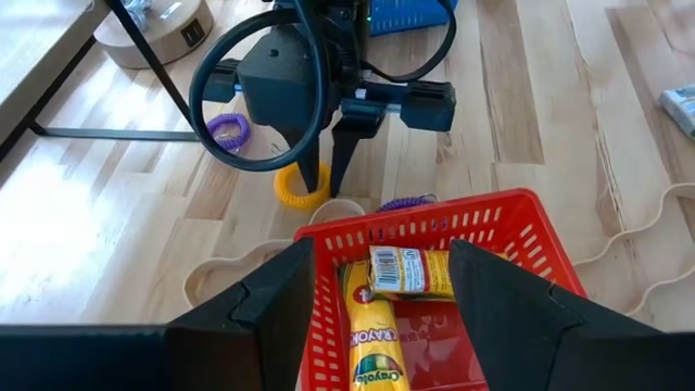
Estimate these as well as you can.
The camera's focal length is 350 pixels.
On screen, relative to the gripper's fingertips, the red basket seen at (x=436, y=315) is lower.
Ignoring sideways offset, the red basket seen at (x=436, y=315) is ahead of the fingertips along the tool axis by 9.8 cm.
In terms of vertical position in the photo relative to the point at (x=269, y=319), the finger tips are further up.
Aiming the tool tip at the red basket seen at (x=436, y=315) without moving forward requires 4.7 cm right and 9.9 cm down.
